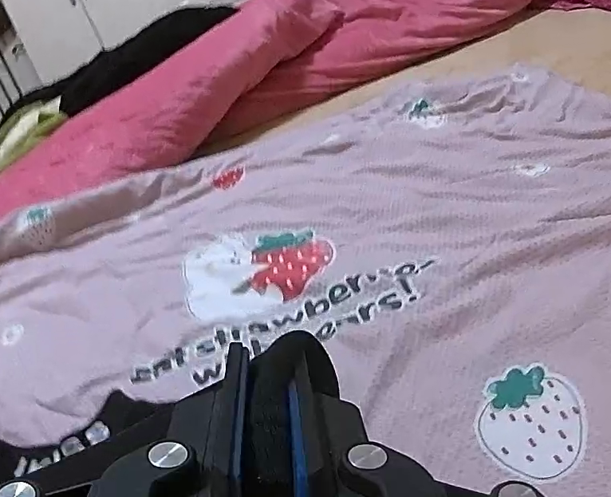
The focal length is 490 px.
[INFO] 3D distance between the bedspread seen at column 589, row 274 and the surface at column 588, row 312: 3.3 centimetres.
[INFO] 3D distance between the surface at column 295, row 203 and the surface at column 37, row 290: 34.0 centimetres.
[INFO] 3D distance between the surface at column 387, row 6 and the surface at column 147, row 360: 83.2 centimetres.
